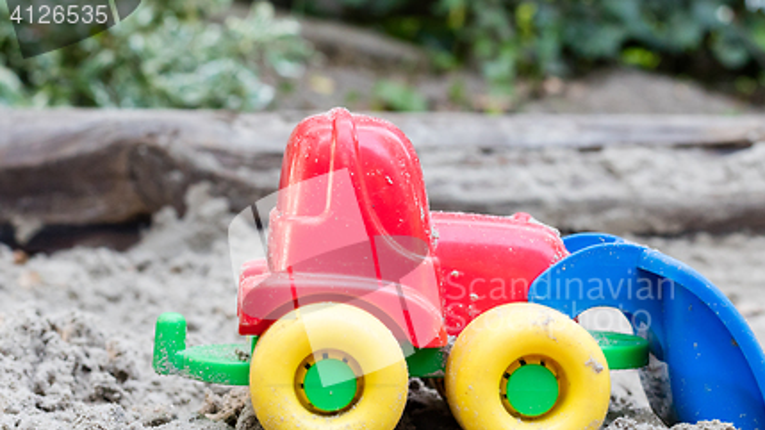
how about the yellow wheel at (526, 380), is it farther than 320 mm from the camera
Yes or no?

yes

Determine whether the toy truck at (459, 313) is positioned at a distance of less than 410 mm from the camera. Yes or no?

no

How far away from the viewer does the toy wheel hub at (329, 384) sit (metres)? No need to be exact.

0.50

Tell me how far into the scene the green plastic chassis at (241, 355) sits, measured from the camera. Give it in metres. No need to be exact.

0.53

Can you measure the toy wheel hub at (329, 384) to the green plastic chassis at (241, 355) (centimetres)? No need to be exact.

6

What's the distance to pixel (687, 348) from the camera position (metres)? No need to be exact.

0.53

